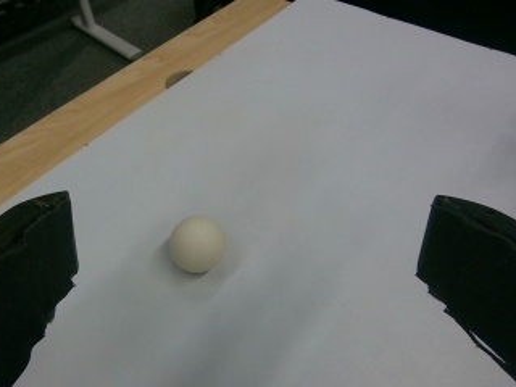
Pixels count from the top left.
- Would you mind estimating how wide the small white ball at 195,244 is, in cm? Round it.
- Approximately 4 centimeters
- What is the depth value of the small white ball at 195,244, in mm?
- Approximately 237 millimeters
